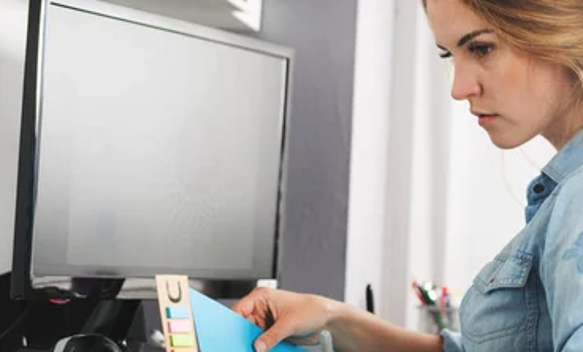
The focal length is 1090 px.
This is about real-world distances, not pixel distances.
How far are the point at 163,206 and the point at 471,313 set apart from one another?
52 centimetres

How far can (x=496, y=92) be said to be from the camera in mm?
1190

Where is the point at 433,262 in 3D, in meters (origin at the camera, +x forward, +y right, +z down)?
(2.30, 0.30, 0.18)

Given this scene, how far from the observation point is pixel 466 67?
120 cm

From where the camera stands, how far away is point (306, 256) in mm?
1946

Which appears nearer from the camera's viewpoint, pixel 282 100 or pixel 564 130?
pixel 564 130

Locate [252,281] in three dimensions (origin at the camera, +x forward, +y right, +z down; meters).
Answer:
(1.64, -0.06, 0.16)

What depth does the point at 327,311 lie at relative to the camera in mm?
1373

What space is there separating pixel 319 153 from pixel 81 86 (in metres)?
0.68

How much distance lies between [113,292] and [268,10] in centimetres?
78

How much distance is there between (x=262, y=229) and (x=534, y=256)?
0.67 meters

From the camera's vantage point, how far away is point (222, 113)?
5.26ft

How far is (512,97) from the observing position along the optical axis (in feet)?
3.88

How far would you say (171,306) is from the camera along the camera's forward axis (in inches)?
52.3

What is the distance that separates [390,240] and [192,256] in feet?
2.39

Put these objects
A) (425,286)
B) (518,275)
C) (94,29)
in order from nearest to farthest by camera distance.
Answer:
1. (518,275)
2. (94,29)
3. (425,286)

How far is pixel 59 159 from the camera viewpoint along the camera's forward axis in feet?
4.34

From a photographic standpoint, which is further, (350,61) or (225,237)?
(350,61)

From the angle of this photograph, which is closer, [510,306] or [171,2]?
[510,306]

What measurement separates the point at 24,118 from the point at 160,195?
0.86ft

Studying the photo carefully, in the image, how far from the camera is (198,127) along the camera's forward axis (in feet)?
5.13

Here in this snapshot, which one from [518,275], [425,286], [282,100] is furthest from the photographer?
[425,286]

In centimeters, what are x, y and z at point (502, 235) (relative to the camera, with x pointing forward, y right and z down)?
(235, 46, 13)
